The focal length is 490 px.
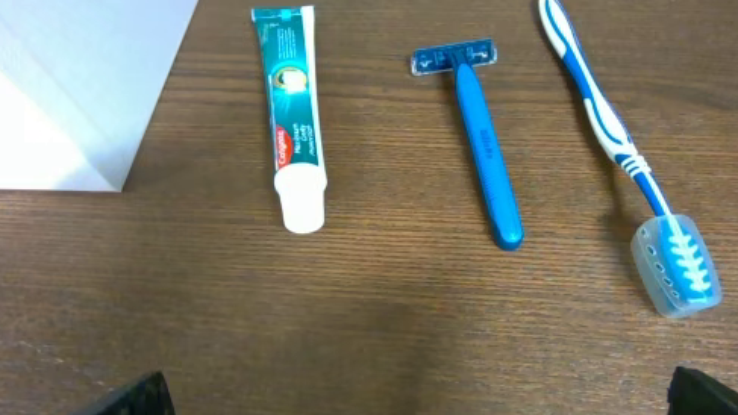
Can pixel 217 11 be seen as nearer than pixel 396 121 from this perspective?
No

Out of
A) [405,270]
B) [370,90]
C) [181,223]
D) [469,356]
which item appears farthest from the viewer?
[370,90]

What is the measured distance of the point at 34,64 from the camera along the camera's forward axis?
0.611 feet

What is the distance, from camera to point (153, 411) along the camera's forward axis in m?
0.092

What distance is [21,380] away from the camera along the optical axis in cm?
19.7

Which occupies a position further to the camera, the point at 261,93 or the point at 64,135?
the point at 261,93

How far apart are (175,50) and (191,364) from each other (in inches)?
6.88

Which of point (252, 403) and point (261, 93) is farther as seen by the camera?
point (261, 93)

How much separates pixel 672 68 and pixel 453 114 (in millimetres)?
116

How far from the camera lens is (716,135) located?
0.216 meters

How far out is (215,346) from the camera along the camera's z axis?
194 mm

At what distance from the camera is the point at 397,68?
0.260 metres

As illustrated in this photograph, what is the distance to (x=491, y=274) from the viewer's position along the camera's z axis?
0.195 metres

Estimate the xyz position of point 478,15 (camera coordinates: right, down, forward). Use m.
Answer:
(0.062, -0.108, 0.274)

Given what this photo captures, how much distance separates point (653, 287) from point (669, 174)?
0.062m

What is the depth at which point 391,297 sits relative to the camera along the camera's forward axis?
0.642 feet

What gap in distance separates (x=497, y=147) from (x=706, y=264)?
0.092 m

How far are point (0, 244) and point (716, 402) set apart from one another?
0.886 feet

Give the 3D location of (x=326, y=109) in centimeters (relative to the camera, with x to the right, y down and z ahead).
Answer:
(-2.1, -4.9, 25.1)

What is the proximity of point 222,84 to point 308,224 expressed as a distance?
0.106m

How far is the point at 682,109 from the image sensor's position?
8.89 inches

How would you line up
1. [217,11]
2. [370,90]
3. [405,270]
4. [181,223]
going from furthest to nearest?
[217,11] → [370,90] → [181,223] → [405,270]

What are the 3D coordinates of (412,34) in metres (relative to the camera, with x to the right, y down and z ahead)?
(0.025, -0.096, 0.273)
